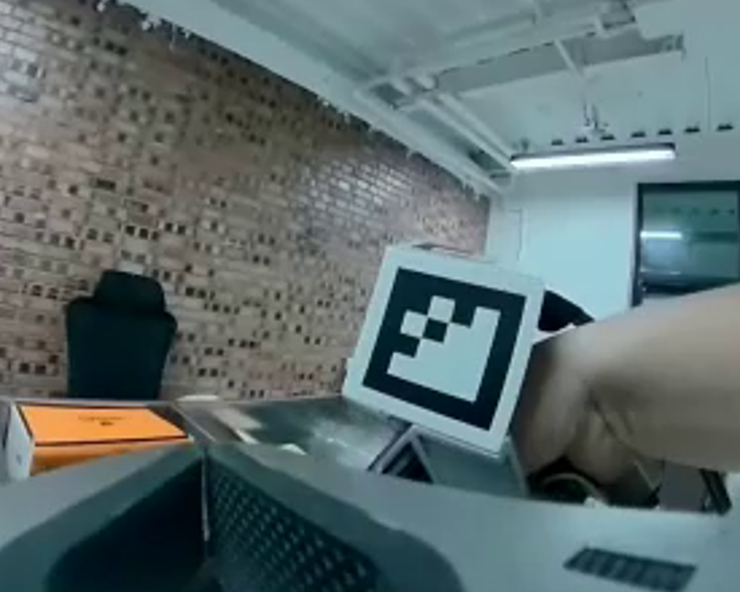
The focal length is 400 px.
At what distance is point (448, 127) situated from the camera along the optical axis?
4371 millimetres

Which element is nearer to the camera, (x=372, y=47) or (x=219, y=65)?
(x=219, y=65)

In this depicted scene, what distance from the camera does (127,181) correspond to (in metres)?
1.98

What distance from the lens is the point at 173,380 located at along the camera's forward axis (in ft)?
7.76

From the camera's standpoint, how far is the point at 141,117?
6.548ft

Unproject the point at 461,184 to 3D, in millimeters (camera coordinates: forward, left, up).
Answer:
(4988, -1131, 1298)

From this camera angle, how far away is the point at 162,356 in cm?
201.3

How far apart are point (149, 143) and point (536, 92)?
139.40 inches

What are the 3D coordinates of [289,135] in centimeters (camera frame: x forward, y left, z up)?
(290.1, 55.6, 120.8)

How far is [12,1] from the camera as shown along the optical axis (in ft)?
4.21

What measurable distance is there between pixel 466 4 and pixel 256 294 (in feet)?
8.51

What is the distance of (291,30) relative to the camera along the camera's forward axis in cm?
289.6

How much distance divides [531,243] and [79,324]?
499.9 cm

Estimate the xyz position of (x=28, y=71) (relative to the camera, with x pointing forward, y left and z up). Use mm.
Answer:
(1439, 1752, 1221)

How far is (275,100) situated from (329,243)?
121.1 centimetres

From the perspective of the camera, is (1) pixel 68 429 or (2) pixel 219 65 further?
(2) pixel 219 65

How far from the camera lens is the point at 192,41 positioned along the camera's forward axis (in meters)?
2.20

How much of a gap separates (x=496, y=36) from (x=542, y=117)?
5.648 feet

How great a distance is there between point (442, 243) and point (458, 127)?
127.4 cm

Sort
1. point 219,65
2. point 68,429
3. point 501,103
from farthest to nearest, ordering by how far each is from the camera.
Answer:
point 501,103 > point 219,65 > point 68,429

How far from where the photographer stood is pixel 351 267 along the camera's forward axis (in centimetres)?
356.2

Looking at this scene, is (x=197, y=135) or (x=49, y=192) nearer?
(x=49, y=192)

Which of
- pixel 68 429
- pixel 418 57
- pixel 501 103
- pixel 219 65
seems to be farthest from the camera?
pixel 501 103
